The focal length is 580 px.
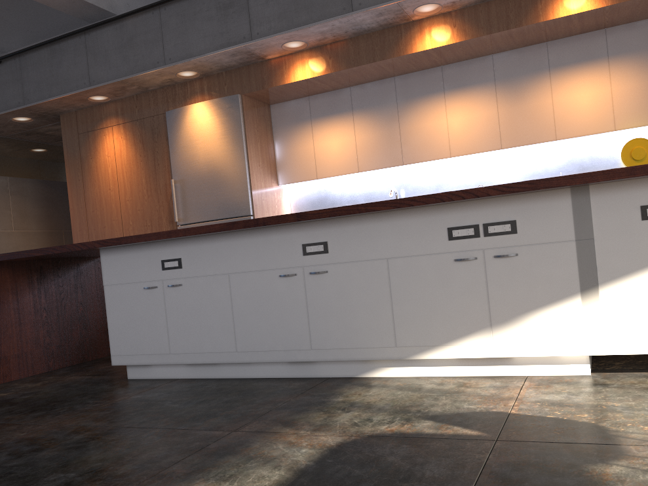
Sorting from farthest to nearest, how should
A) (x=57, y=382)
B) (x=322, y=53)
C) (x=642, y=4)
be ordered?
(x=322, y=53) → (x=642, y=4) → (x=57, y=382)

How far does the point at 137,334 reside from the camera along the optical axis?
390 centimetres

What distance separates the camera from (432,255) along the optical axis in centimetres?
302

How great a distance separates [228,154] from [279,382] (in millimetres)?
3226

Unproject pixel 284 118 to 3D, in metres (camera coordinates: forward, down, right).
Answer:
(6.41, -1.36, -0.43)

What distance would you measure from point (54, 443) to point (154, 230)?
4.14 metres

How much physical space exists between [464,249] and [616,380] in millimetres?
934

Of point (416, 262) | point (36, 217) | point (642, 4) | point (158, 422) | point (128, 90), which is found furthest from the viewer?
point (36, 217)

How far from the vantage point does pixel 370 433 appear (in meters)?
2.23

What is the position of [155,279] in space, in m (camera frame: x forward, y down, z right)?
(3.82, 0.24, -1.10)

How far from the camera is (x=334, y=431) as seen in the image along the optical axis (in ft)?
7.55

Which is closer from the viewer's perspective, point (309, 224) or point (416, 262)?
point (416, 262)

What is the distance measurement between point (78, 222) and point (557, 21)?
557cm

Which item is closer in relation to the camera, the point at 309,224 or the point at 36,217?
the point at 309,224

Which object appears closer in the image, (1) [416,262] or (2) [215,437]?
(2) [215,437]

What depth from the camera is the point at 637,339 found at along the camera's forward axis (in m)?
2.61

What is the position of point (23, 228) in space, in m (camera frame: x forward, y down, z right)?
(7.76, -0.18, -3.93)

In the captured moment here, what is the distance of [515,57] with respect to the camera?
211 inches

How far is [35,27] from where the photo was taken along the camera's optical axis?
7562 millimetres

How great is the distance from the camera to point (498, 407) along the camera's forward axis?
2.38 m

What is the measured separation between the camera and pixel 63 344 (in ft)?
16.2

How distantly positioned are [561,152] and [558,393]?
11.5 ft

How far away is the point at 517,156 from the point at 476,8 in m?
1.43
